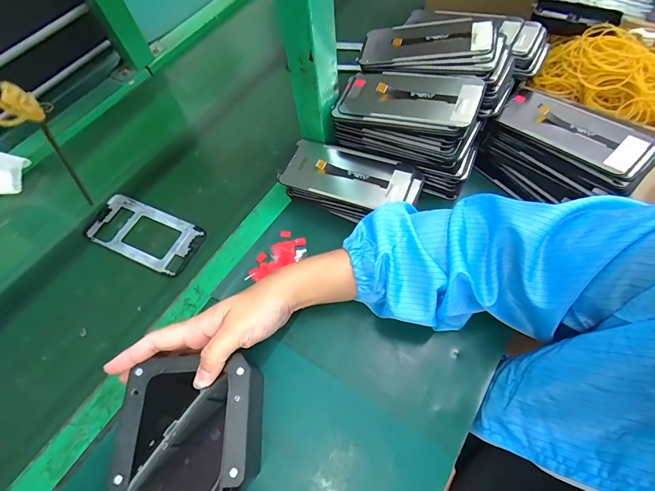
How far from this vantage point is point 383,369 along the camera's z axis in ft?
1.242

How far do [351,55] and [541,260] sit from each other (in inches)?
19.78

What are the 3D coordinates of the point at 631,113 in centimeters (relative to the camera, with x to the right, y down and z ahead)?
(37.0, -16.0, 42.1)

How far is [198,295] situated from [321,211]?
0.597 feet

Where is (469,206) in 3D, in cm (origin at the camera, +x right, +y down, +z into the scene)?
(14.4, -3.9, 35.4)

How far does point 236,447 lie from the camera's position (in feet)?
0.979

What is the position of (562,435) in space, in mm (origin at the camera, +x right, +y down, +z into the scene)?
(182, 147, 270)

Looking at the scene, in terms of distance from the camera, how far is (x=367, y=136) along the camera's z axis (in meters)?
0.438

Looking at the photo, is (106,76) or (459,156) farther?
(106,76)

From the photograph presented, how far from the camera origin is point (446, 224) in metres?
0.353

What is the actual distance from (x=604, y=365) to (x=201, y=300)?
38.5 cm

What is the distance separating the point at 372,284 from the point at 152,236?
0.313m

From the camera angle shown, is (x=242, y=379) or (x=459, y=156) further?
(x=459, y=156)

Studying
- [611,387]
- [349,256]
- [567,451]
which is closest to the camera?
[611,387]

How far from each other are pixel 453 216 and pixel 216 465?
12.23 inches

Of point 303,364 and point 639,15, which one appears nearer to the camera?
point 303,364

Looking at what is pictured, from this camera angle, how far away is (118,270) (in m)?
0.459

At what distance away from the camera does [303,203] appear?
46.5cm

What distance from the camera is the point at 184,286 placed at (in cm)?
44.2

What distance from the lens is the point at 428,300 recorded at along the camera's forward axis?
1.098ft

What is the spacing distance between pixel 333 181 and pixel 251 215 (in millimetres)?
119

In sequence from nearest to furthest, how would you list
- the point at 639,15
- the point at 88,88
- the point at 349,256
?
the point at 349,256 < the point at 639,15 < the point at 88,88

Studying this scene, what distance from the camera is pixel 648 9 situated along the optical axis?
0.506 meters
